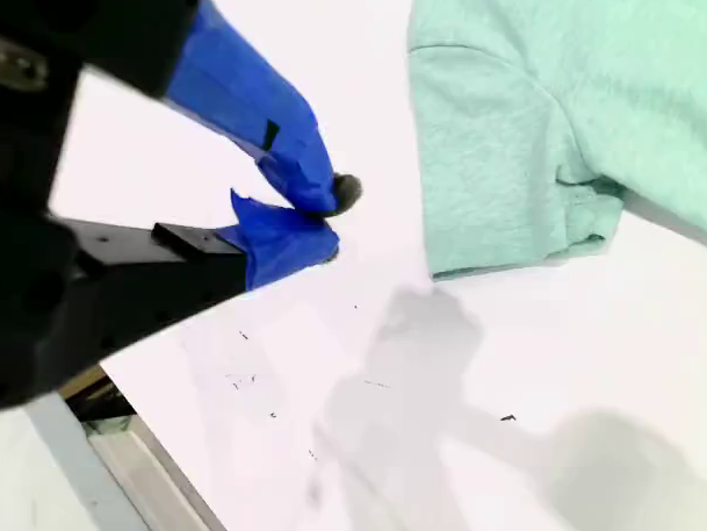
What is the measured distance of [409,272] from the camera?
17.6 centimetres

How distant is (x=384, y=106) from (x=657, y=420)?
14.1 centimetres

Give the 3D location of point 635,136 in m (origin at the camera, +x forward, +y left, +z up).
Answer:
(0.132, -0.082, 0.037)

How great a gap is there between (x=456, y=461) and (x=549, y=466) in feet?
0.108

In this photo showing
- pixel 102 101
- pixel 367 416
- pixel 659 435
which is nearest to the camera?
pixel 659 435

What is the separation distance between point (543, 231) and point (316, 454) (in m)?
0.136

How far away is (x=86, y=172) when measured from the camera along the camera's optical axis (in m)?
0.284

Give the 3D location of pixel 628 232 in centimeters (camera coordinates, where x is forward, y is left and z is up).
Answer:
(13.9, -8.4, 1.0)

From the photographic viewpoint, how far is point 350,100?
0.605 feet

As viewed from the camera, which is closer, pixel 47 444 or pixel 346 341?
pixel 346 341

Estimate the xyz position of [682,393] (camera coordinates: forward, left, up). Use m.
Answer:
(0.135, -0.098, -0.038)

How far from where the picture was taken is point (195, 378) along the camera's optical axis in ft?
0.794

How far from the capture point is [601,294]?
0.473 feet

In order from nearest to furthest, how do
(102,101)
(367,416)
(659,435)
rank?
(659,435), (367,416), (102,101)

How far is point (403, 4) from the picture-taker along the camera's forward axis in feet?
0.555

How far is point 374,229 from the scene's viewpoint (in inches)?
7.16

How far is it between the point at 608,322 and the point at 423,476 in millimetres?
91

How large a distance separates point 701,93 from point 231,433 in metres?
0.230

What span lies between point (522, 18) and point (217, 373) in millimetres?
203

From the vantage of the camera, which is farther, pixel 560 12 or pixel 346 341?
pixel 346 341

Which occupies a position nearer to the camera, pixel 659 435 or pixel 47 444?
pixel 659 435

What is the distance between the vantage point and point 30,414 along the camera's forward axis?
1.171ft

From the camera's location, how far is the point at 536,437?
6.14 inches
